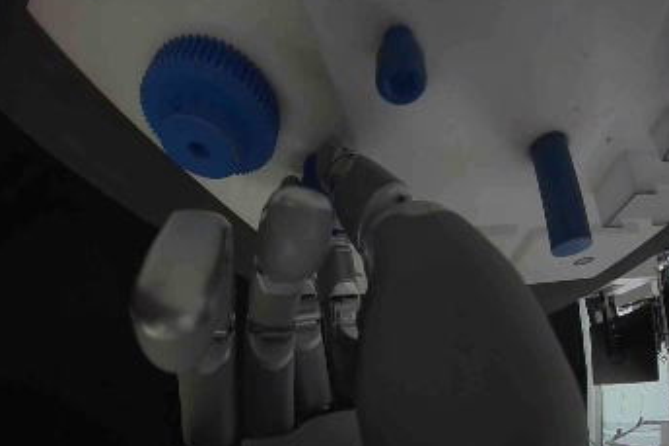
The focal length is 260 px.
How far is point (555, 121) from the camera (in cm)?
8.2
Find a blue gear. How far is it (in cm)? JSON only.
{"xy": [211, 106], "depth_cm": 7.8}
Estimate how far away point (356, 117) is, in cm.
9.0
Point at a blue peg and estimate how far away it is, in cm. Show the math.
Location: (397, 61)
Endpoints: (401, 24), (401, 104)
Apparent span = 104 - 24 = 80 px
Actual span ~ 1.8 cm
Depth = focal length * actual span / apparent span = 260 * 1.8 / 80 = 5.8 cm
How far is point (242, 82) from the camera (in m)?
0.078
